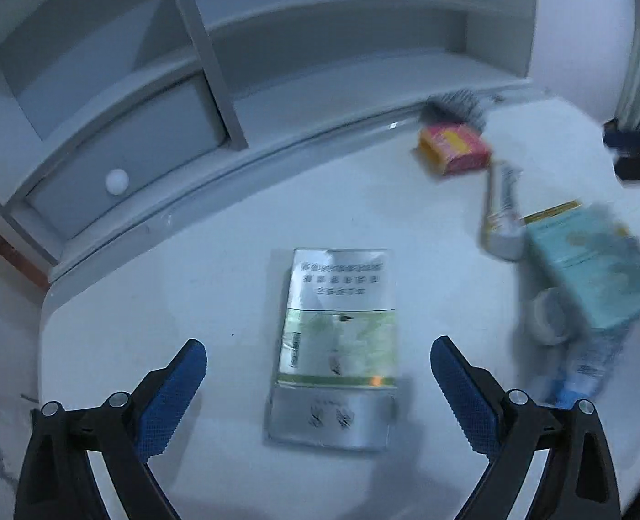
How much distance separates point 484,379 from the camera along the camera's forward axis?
0.07 m

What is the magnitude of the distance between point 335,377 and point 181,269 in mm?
125

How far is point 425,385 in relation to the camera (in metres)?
0.12

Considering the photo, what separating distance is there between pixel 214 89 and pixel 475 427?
0.26 meters

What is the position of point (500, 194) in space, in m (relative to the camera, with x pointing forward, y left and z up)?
(0.165, -0.128, 0.046)

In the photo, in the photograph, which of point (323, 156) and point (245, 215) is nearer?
point (245, 215)

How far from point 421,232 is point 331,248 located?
5.6 cm

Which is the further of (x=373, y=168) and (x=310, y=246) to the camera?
(x=373, y=168)

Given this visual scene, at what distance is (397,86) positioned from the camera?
0.28 m

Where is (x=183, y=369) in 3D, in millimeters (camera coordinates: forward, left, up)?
(85, 48, -38)

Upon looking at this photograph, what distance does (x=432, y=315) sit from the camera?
5.30 inches

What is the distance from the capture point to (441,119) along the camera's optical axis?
0.744ft

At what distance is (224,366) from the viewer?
0.14 meters

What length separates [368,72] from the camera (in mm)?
311

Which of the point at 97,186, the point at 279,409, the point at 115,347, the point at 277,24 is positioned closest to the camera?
the point at 279,409

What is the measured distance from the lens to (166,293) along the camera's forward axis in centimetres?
16.5

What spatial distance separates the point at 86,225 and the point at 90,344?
5.44 inches

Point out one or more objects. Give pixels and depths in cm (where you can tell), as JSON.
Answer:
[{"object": "clear plastic bottle", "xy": [589, 368]}, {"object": "tube", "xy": [503, 207], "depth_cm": 15.8}, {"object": "red-and-yellow box", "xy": [456, 147], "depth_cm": 17.8}, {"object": "silver-and-green carton", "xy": [335, 349], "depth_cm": 12.2}, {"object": "white desk", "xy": [205, 257], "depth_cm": 17.6}, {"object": "teal box", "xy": [593, 266]}]
